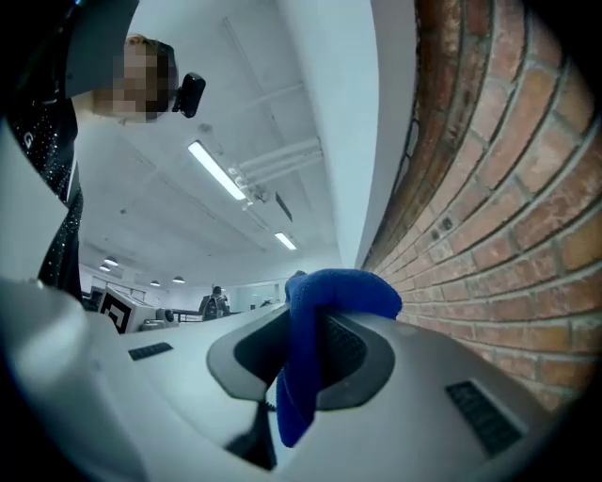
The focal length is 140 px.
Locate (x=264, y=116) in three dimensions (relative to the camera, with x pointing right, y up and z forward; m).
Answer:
(-0.508, 1.598, 1.544)

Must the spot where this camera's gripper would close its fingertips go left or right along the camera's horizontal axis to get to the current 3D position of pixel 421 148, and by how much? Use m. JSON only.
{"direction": "right", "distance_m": 0.344}

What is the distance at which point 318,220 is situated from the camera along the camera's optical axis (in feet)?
12.249

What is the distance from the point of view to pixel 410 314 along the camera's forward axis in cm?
56.7

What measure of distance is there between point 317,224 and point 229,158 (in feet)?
8.884

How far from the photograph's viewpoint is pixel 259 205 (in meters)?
2.577

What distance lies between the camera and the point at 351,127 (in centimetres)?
45.0

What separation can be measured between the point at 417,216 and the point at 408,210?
54 mm

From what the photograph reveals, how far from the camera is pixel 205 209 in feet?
9.991

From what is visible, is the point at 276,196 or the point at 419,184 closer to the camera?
the point at 419,184

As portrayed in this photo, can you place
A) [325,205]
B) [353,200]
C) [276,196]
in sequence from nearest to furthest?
[353,200]
[276,196]
[325,205]

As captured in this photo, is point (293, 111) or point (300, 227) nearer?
point (293, 111)

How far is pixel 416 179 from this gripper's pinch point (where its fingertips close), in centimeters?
51.5

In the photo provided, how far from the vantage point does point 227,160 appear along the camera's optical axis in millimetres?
2043

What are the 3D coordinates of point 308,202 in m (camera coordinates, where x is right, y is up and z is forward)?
(0.145, 0.746, 3.206)

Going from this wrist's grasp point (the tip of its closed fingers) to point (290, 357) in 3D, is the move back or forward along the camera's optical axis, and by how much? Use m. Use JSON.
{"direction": "back", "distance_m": 0.022}

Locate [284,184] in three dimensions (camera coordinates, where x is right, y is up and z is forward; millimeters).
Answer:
(-355, 986, 2679)

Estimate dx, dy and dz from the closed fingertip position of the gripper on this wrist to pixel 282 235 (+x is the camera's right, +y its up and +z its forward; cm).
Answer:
(-54.1, 4.1, 375.0)

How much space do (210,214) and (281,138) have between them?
101.82 inches

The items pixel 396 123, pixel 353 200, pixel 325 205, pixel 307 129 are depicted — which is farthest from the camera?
pixel 325 205

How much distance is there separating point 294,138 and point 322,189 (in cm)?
114.0

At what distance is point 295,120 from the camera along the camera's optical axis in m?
1.558

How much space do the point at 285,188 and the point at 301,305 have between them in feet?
9.440

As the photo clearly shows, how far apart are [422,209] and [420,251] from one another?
0.539 ft

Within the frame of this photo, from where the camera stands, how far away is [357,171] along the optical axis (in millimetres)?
567

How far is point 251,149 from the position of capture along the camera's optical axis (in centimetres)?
196.9

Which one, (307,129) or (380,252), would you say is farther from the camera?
(307,129)
